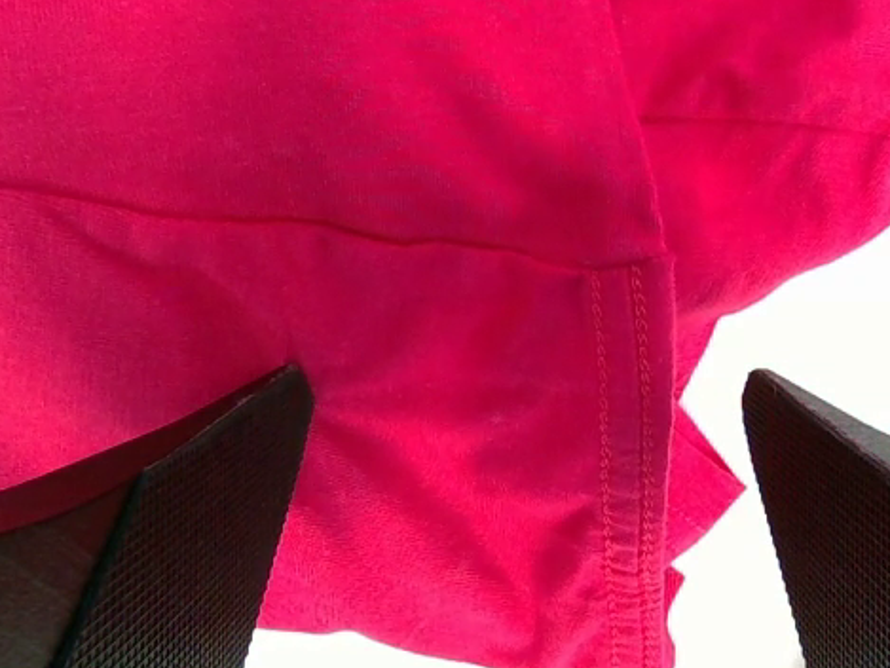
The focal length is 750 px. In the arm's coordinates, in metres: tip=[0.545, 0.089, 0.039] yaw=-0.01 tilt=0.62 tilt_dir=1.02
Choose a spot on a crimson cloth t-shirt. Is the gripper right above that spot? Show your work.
Crimson cloth t-shirt: at (445, 120)
Going straight down, the gripper lands at: (520, 375)
Gap right in the image ≈ -0.013 m
Gap up in the image ≈ 0.051 m
Image right, in the arm's axes = (cos(yaw), sin(yaw)) = (cos(-0.01), sin(-0.01)) = (1.000, -0.010)
Image up, in the arm's axes = (-sin(yaw), cos(yaw)) = (0.010, 1.000)
Move = gap right × image right + gap up × image up = -0.013 × (1.000, -0.010) + 0.051 × (0.010, 1.000) = (-0.012, 0.051) m
New position = tip + move = (0.545, 0.089) + (-0.012, 0.051) = (0.533, 0.140) m
Length of the move = √((-0.012)² + 0.051²) = 0.052 m
Lined up (within 0.02 m)? 0.052 ≥ 0.02, so no
